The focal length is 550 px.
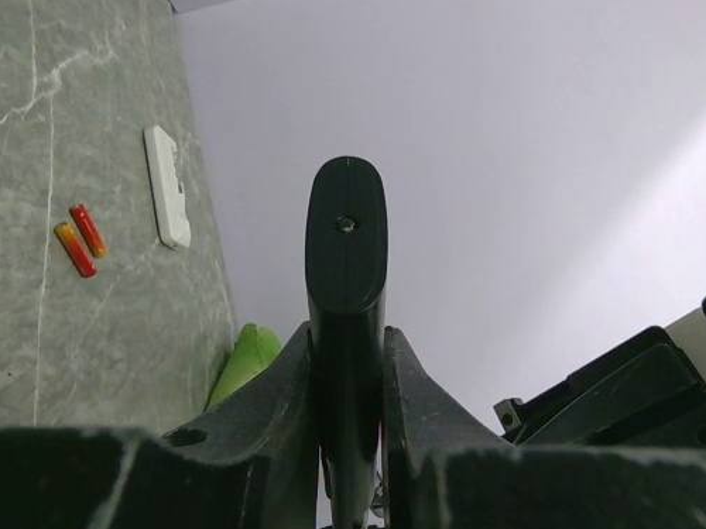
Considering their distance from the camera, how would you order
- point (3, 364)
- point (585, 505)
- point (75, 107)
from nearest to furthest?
point (585, 505) → point (3, 364) → point (75, 107)

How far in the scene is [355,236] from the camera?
9.8 cm

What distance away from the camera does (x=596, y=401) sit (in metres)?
0.231

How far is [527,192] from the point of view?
826 millimetres

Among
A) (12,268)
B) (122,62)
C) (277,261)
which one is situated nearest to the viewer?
(12,268)

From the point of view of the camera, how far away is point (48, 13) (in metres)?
0.458

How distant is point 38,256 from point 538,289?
2.162 ft

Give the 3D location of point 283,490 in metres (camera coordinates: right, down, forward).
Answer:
(-0.009, 0.029, 0.071)

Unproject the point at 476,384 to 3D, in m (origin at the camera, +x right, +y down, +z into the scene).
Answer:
(0.184, 0.178, 0.811)

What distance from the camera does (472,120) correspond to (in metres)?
0.839

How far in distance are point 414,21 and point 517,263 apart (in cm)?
40.6

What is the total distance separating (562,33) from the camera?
0.841 meters

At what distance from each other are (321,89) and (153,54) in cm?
25.4

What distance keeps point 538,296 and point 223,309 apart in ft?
1.492

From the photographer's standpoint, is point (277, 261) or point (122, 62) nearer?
point (122, 62)

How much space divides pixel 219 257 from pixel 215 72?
30.0cm

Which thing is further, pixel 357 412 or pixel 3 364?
pixel 3 364

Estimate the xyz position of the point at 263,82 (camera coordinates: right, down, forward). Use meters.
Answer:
(-0.138, -0.281, 0.861)

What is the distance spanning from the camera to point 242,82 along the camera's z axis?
0.863m

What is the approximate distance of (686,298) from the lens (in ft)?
2.639

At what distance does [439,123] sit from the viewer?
0.841m

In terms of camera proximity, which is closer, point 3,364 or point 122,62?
point 3,364

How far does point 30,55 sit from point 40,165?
0.090 metres
